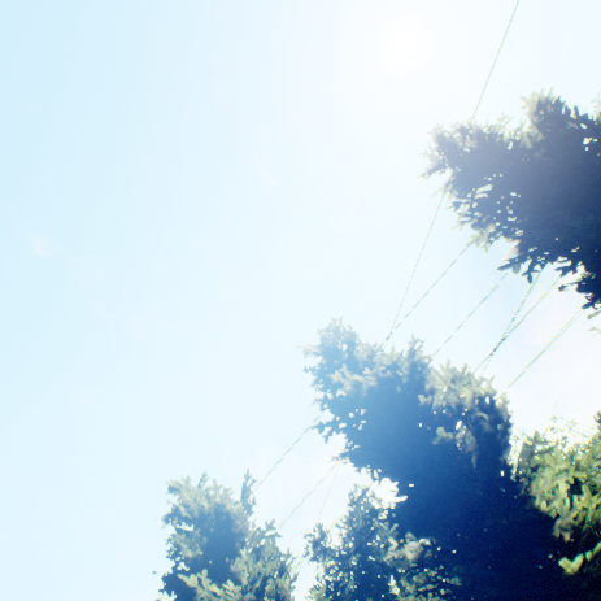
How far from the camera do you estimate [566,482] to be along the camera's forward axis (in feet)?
23.1

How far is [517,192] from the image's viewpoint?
903 cm

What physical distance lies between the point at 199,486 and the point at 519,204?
10446mm

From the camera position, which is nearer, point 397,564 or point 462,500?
point 462,500

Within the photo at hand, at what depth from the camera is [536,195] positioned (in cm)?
841

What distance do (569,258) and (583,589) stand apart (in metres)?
5.41

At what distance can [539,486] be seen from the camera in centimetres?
663

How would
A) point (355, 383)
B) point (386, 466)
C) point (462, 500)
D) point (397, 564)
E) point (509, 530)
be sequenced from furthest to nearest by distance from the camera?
point (397, 564), point (355, 383), point (386, 466), point (462, 500), point (509, 530)

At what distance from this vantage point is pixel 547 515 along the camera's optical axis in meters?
6.09

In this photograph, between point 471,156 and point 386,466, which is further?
point 471,156

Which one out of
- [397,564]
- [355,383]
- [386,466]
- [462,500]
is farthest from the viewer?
[397,564]

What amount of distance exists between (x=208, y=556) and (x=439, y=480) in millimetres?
5795

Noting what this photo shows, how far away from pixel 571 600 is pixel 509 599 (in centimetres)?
84

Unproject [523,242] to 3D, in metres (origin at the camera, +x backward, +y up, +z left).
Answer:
(-9.40, 1.24, -4.78)

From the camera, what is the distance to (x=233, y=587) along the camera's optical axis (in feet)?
25.6

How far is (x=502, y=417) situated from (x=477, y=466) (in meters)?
1.18

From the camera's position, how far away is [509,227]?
8680 millimetres

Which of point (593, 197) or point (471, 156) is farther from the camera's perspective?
point (471, 156)

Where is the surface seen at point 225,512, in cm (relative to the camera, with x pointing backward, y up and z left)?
(-947, -496, 178)

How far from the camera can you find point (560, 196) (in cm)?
839

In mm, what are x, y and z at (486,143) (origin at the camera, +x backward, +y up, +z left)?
(-9766, 3510, -4127)

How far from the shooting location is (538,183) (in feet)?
27.7

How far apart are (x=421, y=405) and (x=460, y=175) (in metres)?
5.48
